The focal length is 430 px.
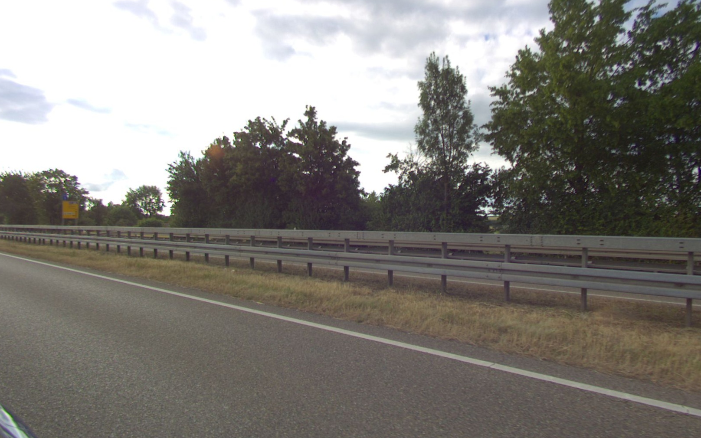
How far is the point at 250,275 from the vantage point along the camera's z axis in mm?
11656

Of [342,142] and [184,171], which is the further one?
[184,171]

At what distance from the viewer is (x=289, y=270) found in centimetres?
1271

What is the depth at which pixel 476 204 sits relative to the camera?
22031mm

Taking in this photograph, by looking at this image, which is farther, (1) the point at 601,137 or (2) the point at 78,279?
(1) the point at 601,137

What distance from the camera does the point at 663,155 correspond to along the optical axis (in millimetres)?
15796

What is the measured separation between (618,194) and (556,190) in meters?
2.65

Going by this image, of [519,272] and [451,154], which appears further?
[451,154]

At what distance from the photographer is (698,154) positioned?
14354 mm

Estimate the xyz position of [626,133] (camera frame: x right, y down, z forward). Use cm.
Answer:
(1036, -311, 1602)

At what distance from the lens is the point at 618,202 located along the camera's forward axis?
55.6 ft

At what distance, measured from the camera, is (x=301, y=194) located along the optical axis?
99.7 ft

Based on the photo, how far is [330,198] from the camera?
28.2 m

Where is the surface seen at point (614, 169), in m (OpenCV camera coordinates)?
(10.61, -1.92, 17.15)

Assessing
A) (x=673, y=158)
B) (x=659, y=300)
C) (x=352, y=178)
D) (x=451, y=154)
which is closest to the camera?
(x=659, y=300)

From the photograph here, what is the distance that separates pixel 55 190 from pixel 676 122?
8049 centimetres

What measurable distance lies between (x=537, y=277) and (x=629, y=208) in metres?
12.3

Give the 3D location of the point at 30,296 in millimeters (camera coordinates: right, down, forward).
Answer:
(-6227, 1459, 8546)

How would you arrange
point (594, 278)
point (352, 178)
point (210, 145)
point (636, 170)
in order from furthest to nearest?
point (210, 145) > point (352, 178) > point (636, 170) > point (594, 278)

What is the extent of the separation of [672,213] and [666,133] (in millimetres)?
2873

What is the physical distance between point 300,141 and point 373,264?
70.3 feet

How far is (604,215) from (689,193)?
2.86 m

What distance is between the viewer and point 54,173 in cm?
7297
